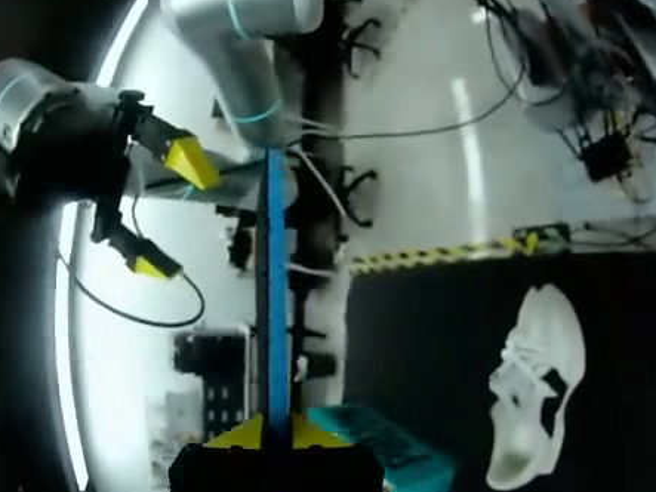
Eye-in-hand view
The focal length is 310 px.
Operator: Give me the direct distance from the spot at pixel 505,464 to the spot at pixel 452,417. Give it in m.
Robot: ~0.21 meters
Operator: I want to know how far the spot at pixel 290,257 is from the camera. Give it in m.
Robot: ~3.18 meters
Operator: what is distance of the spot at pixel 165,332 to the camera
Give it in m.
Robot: ~2.68 meters
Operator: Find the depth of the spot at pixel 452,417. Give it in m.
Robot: ~0.51 meters
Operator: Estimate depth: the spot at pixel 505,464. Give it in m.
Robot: ~0.31 meters
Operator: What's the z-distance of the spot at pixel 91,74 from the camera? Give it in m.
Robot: ~2.30 meters
